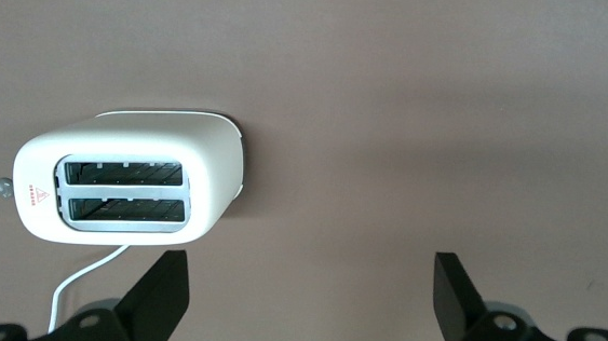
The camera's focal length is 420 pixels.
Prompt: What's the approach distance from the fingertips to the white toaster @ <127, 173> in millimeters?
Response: 340

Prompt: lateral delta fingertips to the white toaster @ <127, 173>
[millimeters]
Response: left by 245

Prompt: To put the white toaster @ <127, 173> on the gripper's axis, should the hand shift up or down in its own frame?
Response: down

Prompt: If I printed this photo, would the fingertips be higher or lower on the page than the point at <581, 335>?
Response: higher

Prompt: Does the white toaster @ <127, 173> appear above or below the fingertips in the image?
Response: above

